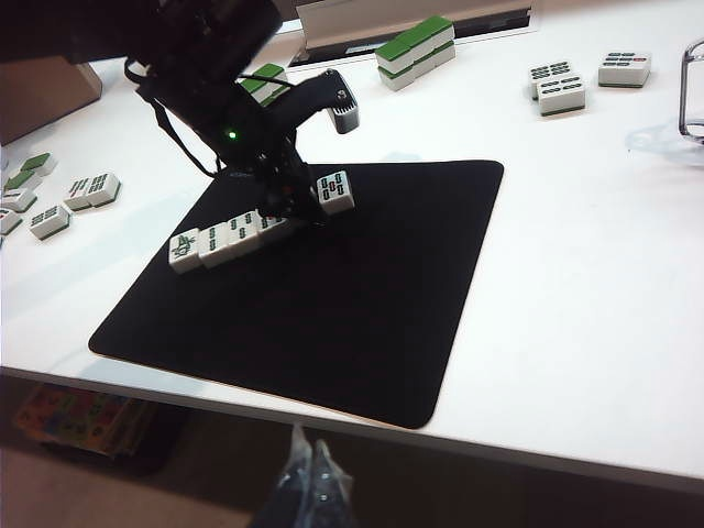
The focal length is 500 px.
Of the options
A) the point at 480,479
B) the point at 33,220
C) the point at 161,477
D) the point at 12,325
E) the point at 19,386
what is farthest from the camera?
the point at 19,386

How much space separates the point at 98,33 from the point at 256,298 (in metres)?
0.248

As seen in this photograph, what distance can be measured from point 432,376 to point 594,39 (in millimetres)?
483

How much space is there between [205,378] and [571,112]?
448 mm

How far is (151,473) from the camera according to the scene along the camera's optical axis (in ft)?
4.192

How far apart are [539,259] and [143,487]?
1.235 meters

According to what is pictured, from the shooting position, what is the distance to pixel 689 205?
0.403 metres

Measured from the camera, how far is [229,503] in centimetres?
117.1

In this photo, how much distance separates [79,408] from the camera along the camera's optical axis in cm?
122.5

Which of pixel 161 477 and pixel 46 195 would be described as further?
pixel 161 477

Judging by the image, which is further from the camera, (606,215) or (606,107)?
(606,107)

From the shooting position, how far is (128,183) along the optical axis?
0.721 meters

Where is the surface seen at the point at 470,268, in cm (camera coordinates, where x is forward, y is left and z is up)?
(42.5, -9.5, -0.6)

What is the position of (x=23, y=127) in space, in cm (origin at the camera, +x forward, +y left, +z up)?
(99.1, 66.2, 26.8)

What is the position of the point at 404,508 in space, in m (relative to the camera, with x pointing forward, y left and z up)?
(1.055, -0.096, -0.517)

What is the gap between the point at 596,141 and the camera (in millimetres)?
485

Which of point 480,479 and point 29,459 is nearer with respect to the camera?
point 480,479

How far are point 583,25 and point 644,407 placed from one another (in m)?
0.514

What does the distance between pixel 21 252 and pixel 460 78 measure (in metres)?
0.629

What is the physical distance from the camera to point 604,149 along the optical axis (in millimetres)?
475

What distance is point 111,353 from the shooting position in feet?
1.605

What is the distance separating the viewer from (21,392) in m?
1.621

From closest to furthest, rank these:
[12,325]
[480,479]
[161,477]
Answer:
[12,325] → [480,479] → [161,477]
